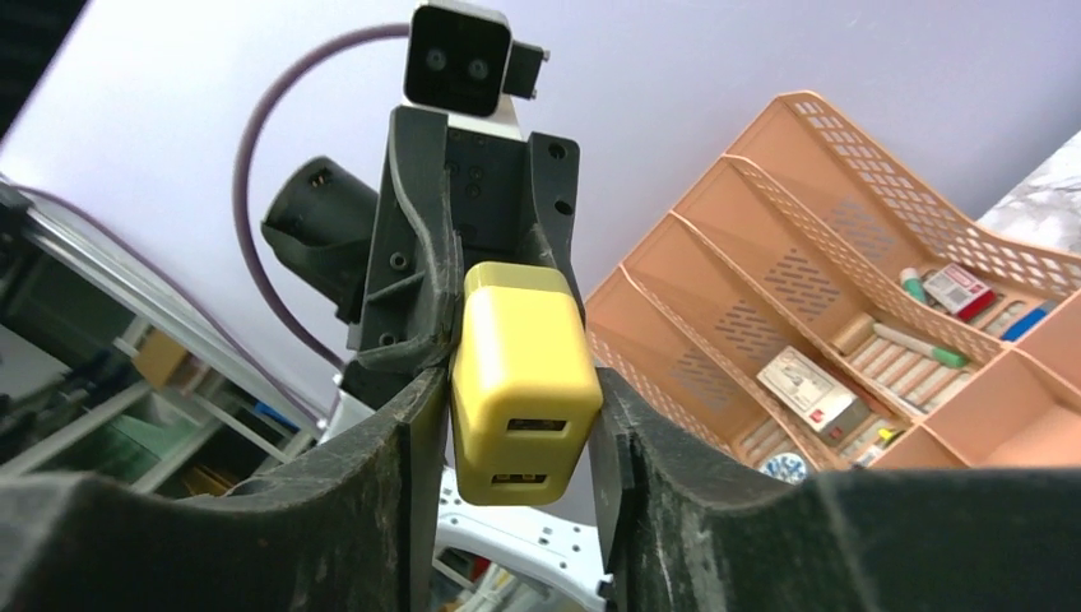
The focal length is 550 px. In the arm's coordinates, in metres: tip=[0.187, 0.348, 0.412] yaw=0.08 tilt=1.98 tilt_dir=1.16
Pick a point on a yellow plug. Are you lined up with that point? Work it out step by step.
Yellow plug: at (523, 375)
Going straight down, the gripper lands at: (519, 377)
Gap right in the picture ≈ 0.011 m
Gap up in the picture ≈ -0.032 m
Picture right, in the arm's axes = (cos(yaw), sin(yaw)) = (cos(0.08), sin(0.08)) = (0.997, 0.080)
Picture up, in the arm's axes = (-sin(yaw), cos(yaw)) = (-0.080, 0.997)
Move = gap right × picture right + gap up × picture up = 0.011 × (0.997, 0.080) + (-0.032) × (-0.080, 0.997) = (0.014, -0.031) m
Target = tip + move = (0.187, 0.348) + (0.014, -0.031) = (0.201, 0.317) m
Length of the move = √(0.014² + (-0.031)²) = 0.034 m
Lined up (within 0.02 m)? 0.034 ≥ 0.02, so no
